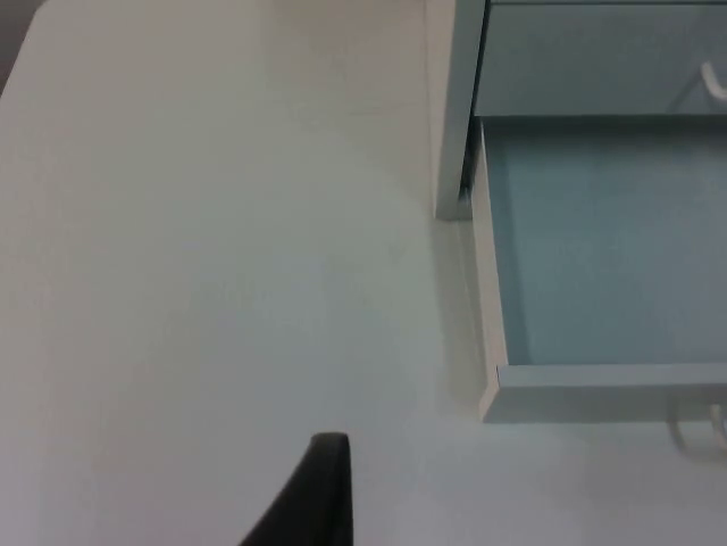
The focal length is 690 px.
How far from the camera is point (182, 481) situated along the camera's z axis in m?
0.401

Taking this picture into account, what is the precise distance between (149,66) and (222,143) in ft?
0.385

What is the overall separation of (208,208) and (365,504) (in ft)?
0.804

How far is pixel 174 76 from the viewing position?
0.592 metres

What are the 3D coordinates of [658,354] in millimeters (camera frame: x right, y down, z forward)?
(179, 42, 432)

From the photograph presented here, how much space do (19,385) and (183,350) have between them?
0.330ft

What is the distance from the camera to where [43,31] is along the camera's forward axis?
630 millimetres

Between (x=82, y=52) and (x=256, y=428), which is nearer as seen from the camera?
(x=256, y=428)

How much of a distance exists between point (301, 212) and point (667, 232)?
25.5 centimetres

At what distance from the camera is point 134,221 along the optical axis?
1.665 ft

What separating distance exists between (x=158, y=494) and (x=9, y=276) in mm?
197

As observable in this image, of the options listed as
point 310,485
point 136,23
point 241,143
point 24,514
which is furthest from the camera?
point 136,23

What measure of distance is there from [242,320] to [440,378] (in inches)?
5.31

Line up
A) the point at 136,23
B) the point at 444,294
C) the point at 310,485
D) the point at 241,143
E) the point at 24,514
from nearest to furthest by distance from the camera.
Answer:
1. the point at 310,485
2. the point at 24,514
3. the point at 444,294
4. the point at 241,143
5. the point at 136,23

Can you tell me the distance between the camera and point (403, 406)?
1.384ft

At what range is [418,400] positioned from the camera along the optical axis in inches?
16.69

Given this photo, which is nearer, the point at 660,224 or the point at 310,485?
the point at 310,485

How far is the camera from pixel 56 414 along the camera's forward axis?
1.396ft

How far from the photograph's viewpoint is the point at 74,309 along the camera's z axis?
467 millimetres

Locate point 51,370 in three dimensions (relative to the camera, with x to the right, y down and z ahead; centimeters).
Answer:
(-19.9, 5.3, 44.2)

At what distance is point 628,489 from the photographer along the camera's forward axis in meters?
0.391

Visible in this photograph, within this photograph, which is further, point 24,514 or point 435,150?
point 435,150

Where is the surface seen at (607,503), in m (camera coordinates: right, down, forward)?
(0.132, 0.120, 0.387)
